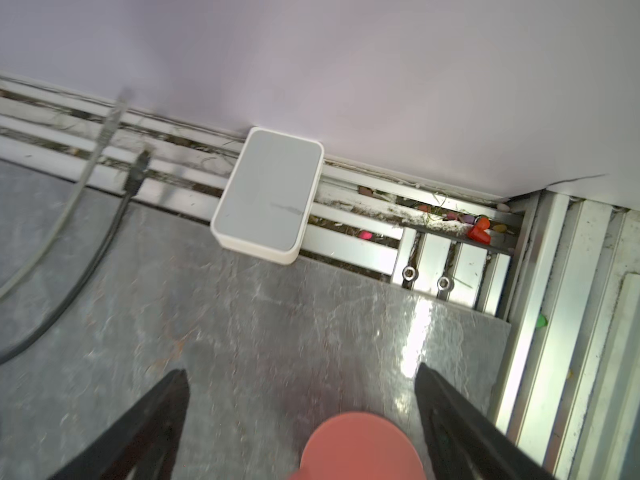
What's the z-distance of the spot at pixel 273,405 from the camera?
A: 22.3 cm
B: 13.6 cm
C: 36.3 cm
D: 59.2 cm
Answer: A
Find the distance between the spot at pixel 231,98 and the camera.
A: 143.9 cm
B: 20.1 cm
C: 38.7 cm
D: 74.6 cm
Answer: B
Under 11 cm from the camera, the spot at pixel 192,419?
A: Yes
B: No
Answer: B
Tell me how far into the scene the spot at pixel 467,163 sits, measured from the camera.
A: 10.9 cm
B: 21.2 cm
Answer: B
Checking: how far is the spot at pixel 247,296 from my camera right now?
A: 42.2 cm
B: 22.2 cm
Answer: B
What is the distance between the camera and the spot at pixel 333,331?
A: 43.2 cm
B: 22.0 cm
Answer: B
Less than 10 cm between the lens and the spot at pixel 274,327?
A: No
B: Yes
Answer: A
